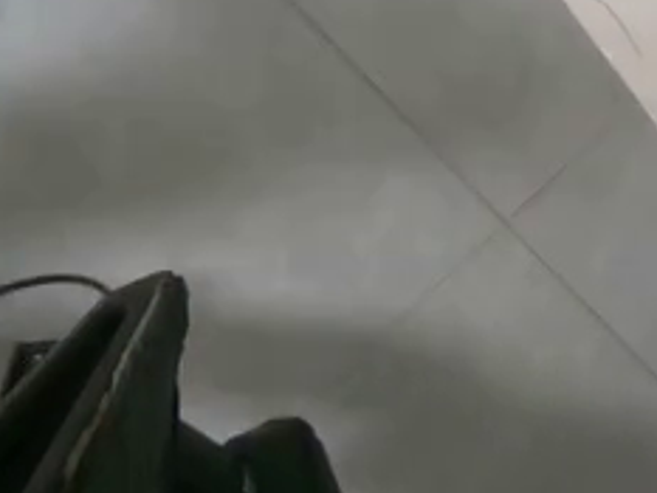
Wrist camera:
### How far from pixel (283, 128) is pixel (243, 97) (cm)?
3.2

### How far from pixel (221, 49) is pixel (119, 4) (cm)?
6.2

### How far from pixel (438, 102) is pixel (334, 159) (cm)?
7.9

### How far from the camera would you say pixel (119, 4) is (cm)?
58.0

